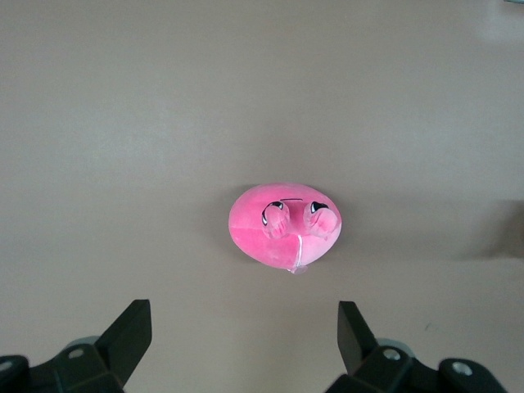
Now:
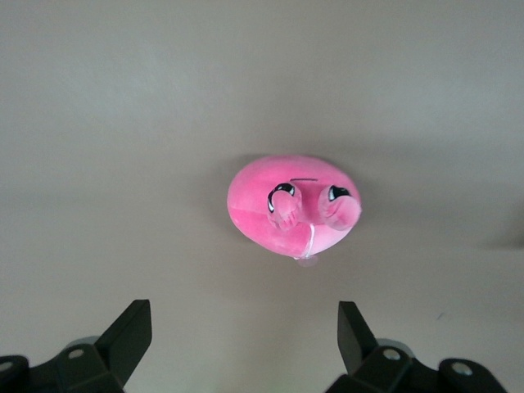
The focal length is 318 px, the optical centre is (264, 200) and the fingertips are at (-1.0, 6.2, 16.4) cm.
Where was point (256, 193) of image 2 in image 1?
[252, 213]
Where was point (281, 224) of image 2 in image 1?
[273, 232]
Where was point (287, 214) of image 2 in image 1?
[277, 224]
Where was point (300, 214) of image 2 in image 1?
[288, 225]
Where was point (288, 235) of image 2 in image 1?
[281, 246]
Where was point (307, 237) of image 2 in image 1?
[296, 247]
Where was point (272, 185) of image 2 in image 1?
[265, 204]
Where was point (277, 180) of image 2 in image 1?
[269, 200]
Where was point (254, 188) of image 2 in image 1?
[250, 209]
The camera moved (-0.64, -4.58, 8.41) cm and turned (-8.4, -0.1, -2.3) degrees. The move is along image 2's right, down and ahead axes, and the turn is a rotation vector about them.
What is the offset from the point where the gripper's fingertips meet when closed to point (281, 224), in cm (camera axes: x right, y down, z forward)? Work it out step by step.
Match in image 1: (273, 232)
Lens distortion: small
Corrected for the turn = (273, 232) rotated by (8.4, 0.1, 2.3) degrees = (273, 186)
Shift in y = 186 - 224 = -38 px
Pixels from centre = 186 - 200 = -14 px
Depth = (focal length * move down - pixels from centre * move ahead) / shift = (318 * (-4.58) - (-14) * 8.41) / (-38) = (-1456.44 - (-117.74)) / (-38) = -1338.7 / (-38) = 35.2 cm
Right of the camera = (x - centre x) * depth / focal length = (281 - 264) * 35.2 / 318 = 1.9 cm
Down from the camera = (y - centre y) * depth / focal length = (224 - 200) * 35.2 / 318 = 2.7 cm
From the fingertips = (right, down, depth) - fingertips = (1.9, 2.7, 35.2) - (-1.0, 6.2, 16.4) = (2.9, -3.5, 18.8) cm
If I closed now, would that point be between the fingertips? no
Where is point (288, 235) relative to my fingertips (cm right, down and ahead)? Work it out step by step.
Match in image 1: (281, 246)
Lens distortion: small
Corrected for the turn = (281, 246) rotated by (8.4, 0.1, 2.3) degrees = (280, 200)
Shift in y = 200 - 235 = -35 px
Pixels from centre = 200 - 200 = 0 px
Depth = (focal length * move down - pixels from centre * move ahead) / shift = (318 * (-4.58) - 0 * 8.41) / (-35) = (-1456.44 - 0) / (-35) = -1456.44 / (-35) = 41.6 cm
Right of the camera = (x - centre x) * depth / focal length = (288 - 264) * 41.6 / 318 = 3.1 cm
Down from the camera = (y - centre y) * depth / focal length = (235 - 200) * 41.6 / 318 = 4.6 cm
From the fingertips = (right, down, depth) - fingertips = (3.1, 4.6, 41.6) - (-1.0, 6.2, 16.4) = (4.1, -1.6, 25.2) cm
If I closed now, would that point be between the fingertips? no
